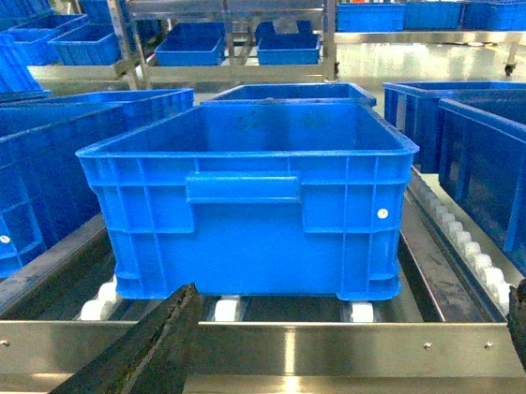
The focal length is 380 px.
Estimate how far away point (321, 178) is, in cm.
33.3
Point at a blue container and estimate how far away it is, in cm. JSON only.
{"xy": [412, 109], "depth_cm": 81.2}
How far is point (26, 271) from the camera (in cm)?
43.0
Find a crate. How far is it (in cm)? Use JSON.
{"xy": [278, 201], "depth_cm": 33.0}
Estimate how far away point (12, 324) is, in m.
0.342
